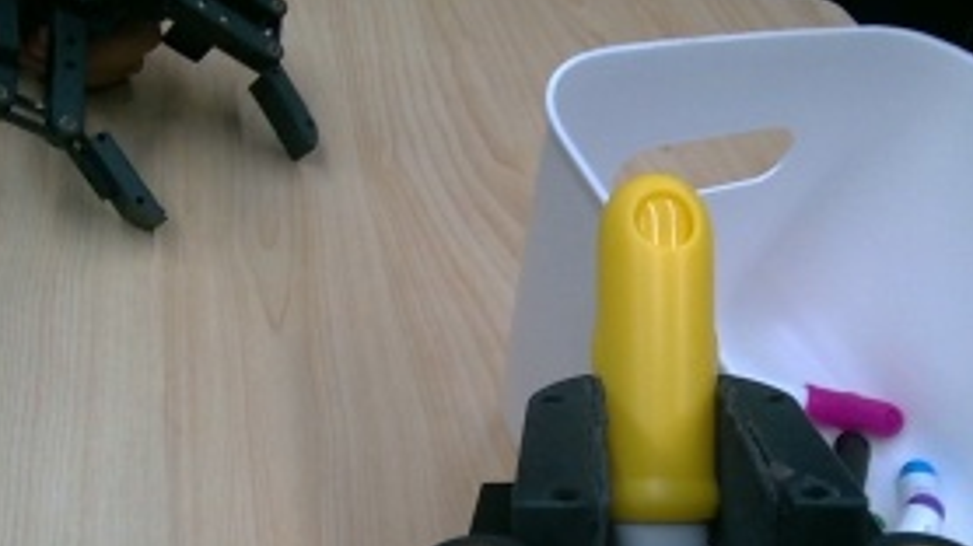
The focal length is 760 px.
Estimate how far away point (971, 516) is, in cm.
31.9
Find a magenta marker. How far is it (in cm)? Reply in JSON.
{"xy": [838, 411], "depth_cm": 32.9}
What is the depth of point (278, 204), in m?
0.36
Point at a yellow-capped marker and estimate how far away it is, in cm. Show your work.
Location: (652, 274)
Edges: (593, 350), (715, 350)
Span in the image = 715 - 593 = 122 px
Physical span ≈ 1.8 cm
Depth = focal length · physical span / span in the image = 760 · 1.8 / 122 = 11.2 cm
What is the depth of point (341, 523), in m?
0.27
